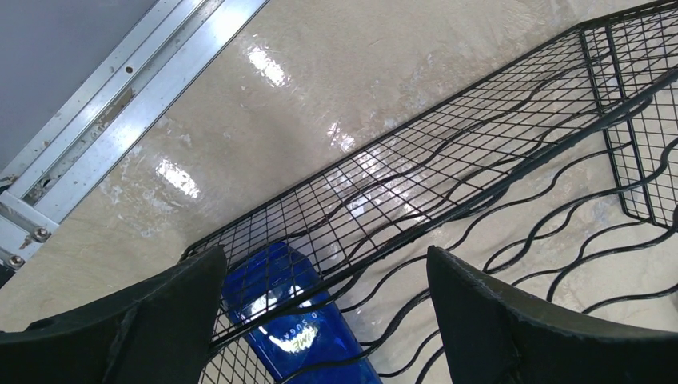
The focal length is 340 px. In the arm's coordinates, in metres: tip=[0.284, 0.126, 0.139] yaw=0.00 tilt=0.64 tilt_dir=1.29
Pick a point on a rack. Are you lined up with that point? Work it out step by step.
Rack: pixel (444, 178)
Spot straight below the gripper: (325, 251)
Error right in the image ≈ 0.124 m
Error up in the image ≈ 0.005 m
Image right, in the arm's axes = (cos(yaw), sin(yaw)) = (cos(0.00), sin(0.00)) = (1.000, 0.000)
Image up, in the arm's axes = (-sin(yaw), cos(yaw)) = (0.000, 1.000)
Move = error right × image right + error up × image up = 0.124 × (1.000, 0.000) + 0.005 × (0.000, 1.000) = (0.124, 0.005) m
Goal = tip + move = (0.284, 0.126) + (0.124, 0.005) = (0.408, 0.131) m
Distance to move = √(0.124² + 0.005²) = 0.124 m
Lined up (within 0.02 m)? 0.124 ≥ 0.02, so no
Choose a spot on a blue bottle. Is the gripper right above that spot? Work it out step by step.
Blue bottle: pixel (307, 339)
Spot straight below the gripper: (325, 251)
Error right in the image ≈ -0.002 m
Error up in the image ≈ -0.088 m
Image right, in the arm's axes = (cos(yaw), sin(yaw)) = (cos(0.00), sin(0.00)) = (1.000, 0.000)
Image up, in the arm's axes = (-sin(yaw), cos(yaw)) = (0.000, 1.000)
Move = error right × image right + error up × image up = -0.002 × (1.000, 0.000) + (-0.088) × (0.000, 1.000) = (-0.002, -0.088) m
Goal = tip + move = (0.284, 0.126) + (-0.002, -0.088) = (0.282, 0.038) m
Distance to move = √((-0.002)² + (-0.088)²) = 0.088 m
Lined up (within 0.02 m)? 0.088 ≥ 0.02, so no
